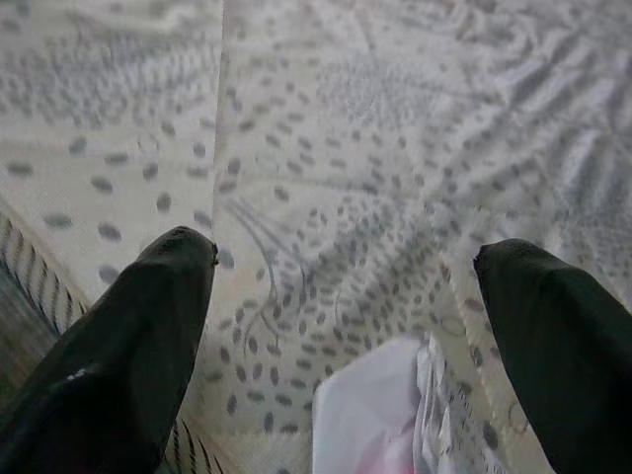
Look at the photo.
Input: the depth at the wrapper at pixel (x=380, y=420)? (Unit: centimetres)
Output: Its depth is about 12.4 centimetres.
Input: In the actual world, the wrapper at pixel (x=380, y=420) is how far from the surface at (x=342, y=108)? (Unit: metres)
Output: It's about 0.161 metres.
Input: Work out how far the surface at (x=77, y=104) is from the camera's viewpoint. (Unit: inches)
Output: Looks like 6.7 inches.
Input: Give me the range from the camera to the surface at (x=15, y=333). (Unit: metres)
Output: Roughly 0.120 metres from the viewpoint.
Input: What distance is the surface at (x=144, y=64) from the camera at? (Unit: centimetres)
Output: Approximately 19.7 centimetres.
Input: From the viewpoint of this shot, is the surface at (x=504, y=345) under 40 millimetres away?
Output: no
